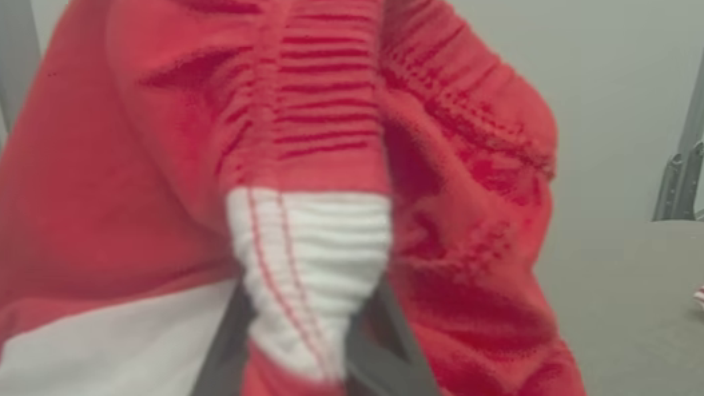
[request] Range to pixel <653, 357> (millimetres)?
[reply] 441 millimetres
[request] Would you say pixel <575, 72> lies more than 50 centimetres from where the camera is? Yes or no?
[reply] Yes
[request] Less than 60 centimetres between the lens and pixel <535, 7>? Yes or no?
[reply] No
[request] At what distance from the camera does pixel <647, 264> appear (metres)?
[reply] 0.561 metres
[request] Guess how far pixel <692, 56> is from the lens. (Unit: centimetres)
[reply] 103.5 centimetres
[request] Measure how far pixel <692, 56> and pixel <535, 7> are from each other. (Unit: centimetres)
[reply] 39.8 centimetres
